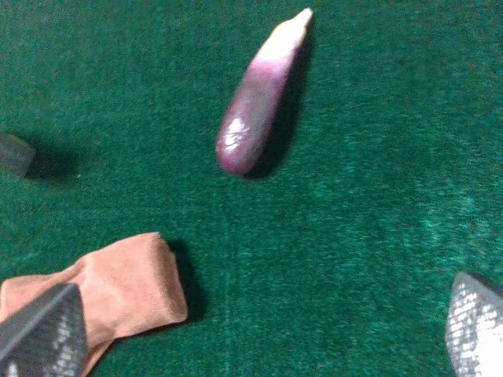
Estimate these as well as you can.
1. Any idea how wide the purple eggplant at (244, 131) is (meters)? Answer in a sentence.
My estimate is 0.037m.
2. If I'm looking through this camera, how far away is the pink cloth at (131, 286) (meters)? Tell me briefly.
Estimated at 0.402m.
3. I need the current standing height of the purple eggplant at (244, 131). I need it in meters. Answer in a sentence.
It stands 0.043m high.
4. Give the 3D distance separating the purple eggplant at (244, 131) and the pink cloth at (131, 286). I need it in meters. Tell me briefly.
About 0.162m, straight-line.
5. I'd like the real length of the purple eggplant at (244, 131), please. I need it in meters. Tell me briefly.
close to 0.154m
